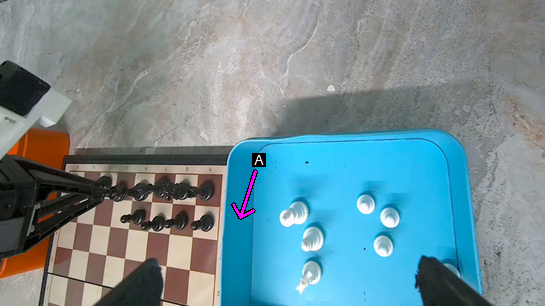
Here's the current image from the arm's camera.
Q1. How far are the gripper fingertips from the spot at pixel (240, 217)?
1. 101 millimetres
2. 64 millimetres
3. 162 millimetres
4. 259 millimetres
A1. 3.

